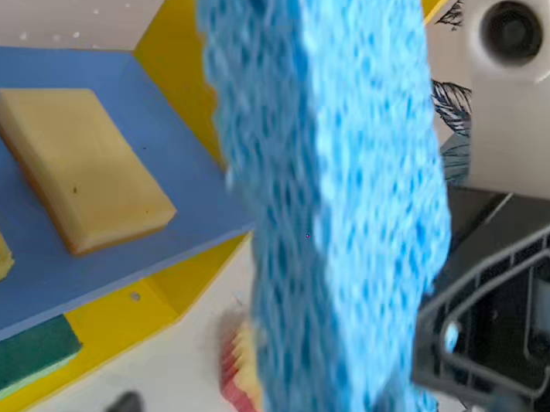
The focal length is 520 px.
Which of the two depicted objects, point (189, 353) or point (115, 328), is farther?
point (189, 353)

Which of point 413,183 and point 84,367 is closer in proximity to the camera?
point 413,183

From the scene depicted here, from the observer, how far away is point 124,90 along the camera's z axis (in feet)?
1.50

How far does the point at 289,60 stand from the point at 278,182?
1.6 centimetres

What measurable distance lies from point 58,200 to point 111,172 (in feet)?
0.13

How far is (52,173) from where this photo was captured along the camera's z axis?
323mm

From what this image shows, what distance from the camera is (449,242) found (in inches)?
6.15

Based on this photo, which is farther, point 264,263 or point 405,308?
point 405,308

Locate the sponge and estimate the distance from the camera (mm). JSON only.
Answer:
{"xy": [320, 144], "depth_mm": 71}

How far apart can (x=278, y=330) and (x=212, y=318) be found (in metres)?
0.50

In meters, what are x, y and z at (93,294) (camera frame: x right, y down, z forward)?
(-0.102, 0.045, 0.320)

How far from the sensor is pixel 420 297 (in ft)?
0.43

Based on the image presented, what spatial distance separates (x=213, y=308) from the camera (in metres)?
0.58

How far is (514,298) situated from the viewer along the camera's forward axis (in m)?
0.17

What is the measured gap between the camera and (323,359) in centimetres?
8.1

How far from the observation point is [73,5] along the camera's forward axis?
68.5 cm

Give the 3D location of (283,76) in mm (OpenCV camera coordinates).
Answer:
(1, -17, 69)

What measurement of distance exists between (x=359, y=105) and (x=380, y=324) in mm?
39
